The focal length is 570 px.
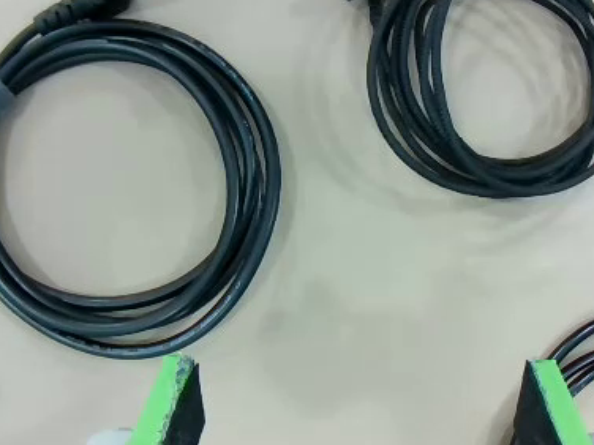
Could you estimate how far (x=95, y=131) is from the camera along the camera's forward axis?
0.250 metres

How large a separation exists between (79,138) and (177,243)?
68mm

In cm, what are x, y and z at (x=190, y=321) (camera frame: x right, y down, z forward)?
(-4.7, 4.3, 24.4)

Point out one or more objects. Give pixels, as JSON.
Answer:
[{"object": "thick power cable", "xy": [105, 198]}]

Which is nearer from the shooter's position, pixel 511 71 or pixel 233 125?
pixel 233 125

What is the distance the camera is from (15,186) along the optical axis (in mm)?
244

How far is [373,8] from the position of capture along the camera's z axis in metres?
0.266

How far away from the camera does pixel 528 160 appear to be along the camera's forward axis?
0.845ft

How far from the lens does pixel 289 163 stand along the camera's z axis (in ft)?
0.844

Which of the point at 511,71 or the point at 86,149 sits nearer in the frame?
the point at 86,149

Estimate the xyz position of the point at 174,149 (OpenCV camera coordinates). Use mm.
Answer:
(-56, -33, 253)

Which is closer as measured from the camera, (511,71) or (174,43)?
(174,43)

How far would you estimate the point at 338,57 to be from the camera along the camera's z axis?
0.265 m

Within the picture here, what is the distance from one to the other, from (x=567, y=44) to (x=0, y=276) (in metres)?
0.310

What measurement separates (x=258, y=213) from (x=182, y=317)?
0.057 meters

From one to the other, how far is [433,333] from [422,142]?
8.9 centimetres

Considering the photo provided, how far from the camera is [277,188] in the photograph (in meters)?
0.240

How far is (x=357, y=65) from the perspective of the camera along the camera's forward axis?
0.265 meters
